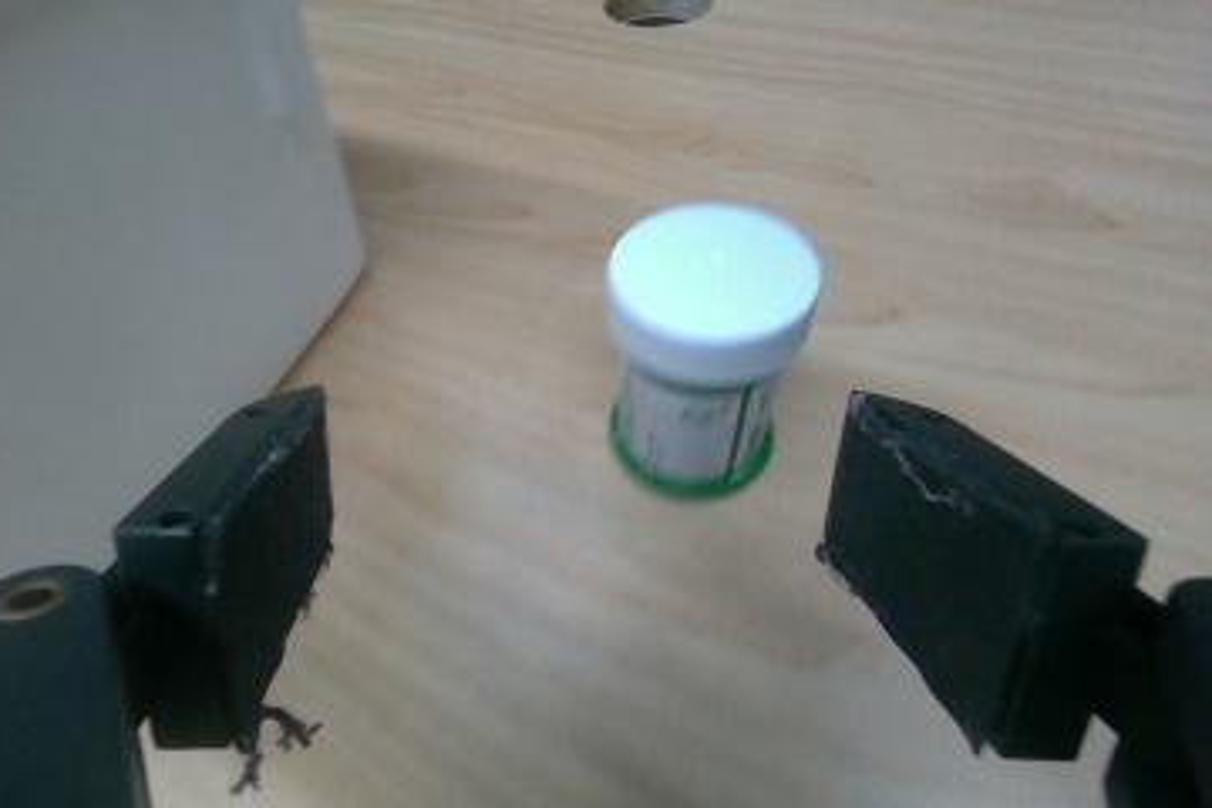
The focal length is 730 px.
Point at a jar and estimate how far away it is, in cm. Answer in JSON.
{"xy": [712, 318], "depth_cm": 13.4}
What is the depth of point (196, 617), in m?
0.07
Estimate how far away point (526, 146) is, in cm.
27.4
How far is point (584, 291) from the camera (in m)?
0.22
